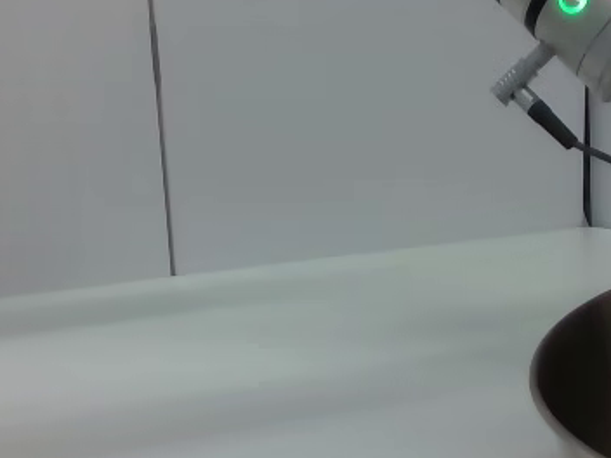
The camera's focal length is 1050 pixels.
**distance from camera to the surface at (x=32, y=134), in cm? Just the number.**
86

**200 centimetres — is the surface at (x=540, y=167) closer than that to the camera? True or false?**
true

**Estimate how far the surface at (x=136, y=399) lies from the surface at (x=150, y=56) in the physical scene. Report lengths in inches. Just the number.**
13

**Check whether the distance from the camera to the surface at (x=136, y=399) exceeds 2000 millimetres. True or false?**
false

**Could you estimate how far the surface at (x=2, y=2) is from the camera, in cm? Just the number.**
83

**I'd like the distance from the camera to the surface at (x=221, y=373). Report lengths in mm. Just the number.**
691

